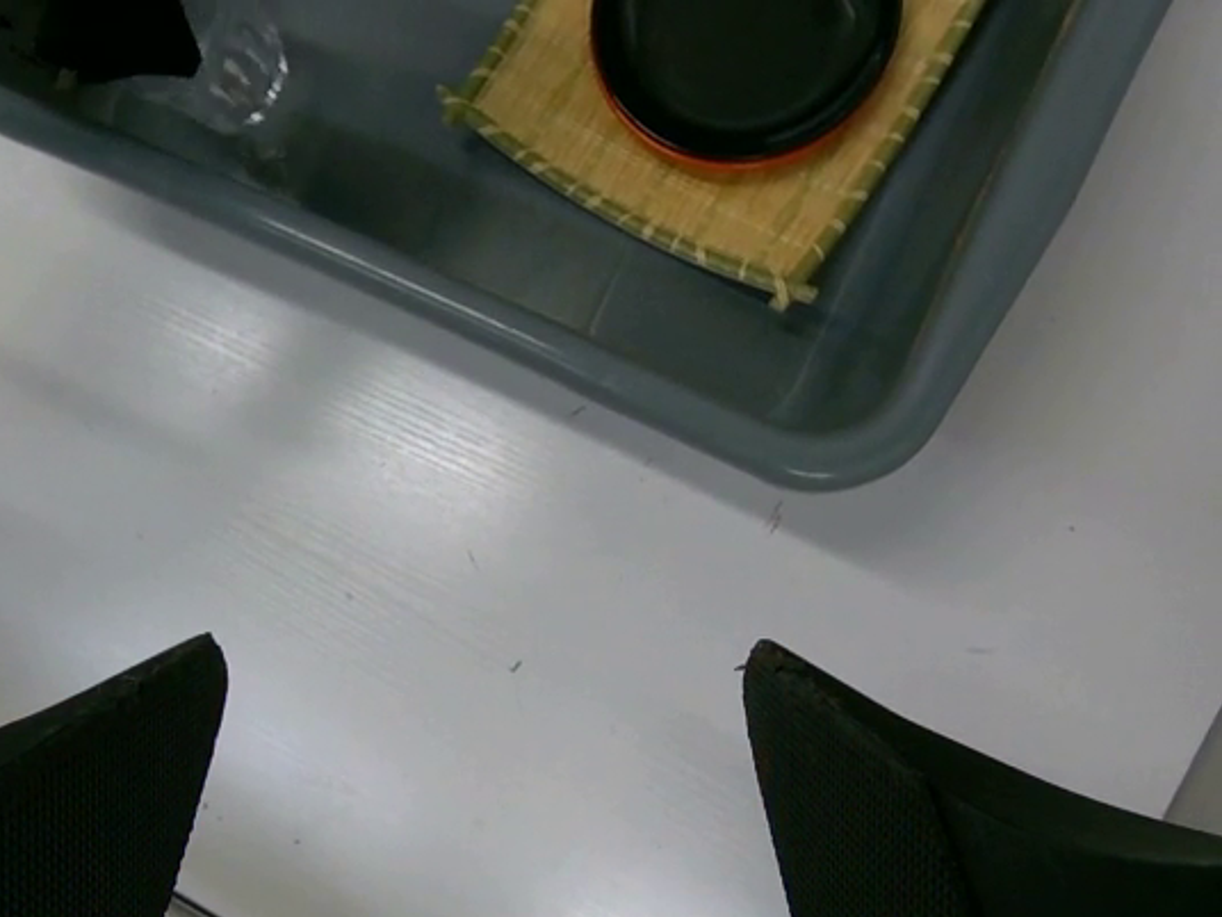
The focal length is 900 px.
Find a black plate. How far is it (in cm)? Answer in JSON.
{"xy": [728, 80], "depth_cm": 44.9}
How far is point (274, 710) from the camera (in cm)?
50.2
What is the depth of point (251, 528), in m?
0.506
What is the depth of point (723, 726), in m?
0.468
